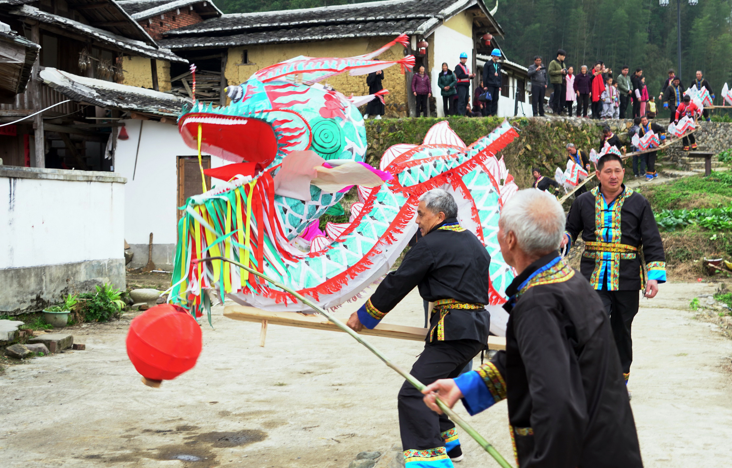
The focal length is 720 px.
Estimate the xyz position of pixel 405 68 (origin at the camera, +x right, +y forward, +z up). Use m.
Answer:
(0.27, 5.02, 1.16)

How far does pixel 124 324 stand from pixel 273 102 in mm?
6678

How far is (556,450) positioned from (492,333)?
10.6 feet

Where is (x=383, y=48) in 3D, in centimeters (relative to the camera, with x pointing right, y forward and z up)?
(11, 460, 119)

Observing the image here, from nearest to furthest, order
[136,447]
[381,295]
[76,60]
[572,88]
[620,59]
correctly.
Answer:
[381,295]
[136,447]
[76,60]
[572,88]
[620,59]

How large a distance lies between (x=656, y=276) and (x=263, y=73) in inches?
117

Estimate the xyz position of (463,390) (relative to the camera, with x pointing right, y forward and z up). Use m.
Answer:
(0.33, 2.45, -0.53)

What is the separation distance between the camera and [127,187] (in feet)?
51.3

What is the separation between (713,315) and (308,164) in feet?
21.5

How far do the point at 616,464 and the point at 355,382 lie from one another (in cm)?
459

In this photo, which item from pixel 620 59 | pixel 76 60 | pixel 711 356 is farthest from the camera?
pixel 620 59

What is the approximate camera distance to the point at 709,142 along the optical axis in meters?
21.5

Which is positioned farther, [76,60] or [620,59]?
[620,59]

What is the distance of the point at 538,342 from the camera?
212 cm

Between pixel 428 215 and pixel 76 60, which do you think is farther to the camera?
pixel 76 60

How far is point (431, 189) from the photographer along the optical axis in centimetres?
466

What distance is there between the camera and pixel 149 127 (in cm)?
1545

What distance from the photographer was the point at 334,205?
17.0 feet

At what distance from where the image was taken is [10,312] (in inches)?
369

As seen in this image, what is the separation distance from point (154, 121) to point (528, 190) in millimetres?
13976

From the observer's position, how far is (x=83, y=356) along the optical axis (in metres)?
8.09

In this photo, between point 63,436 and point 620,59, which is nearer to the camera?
point 63,436

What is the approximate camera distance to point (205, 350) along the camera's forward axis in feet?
27.4
